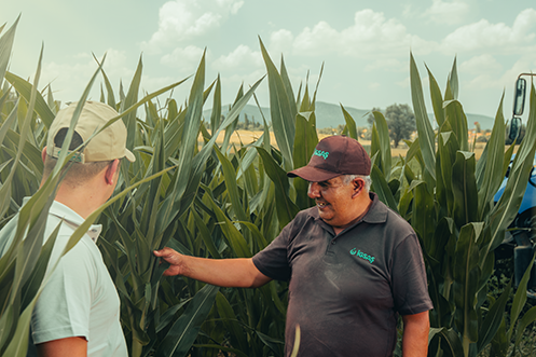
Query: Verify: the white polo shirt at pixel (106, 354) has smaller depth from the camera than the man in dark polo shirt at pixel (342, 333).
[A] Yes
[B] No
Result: A
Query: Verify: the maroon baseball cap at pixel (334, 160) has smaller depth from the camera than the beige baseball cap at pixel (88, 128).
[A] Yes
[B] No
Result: B
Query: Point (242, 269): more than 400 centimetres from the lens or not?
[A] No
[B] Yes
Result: A
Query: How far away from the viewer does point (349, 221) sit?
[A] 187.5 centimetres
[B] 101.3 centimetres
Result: A
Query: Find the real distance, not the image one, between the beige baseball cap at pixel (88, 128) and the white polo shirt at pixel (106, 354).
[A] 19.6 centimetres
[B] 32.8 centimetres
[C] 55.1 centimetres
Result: C
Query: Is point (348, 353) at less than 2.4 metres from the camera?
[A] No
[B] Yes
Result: B
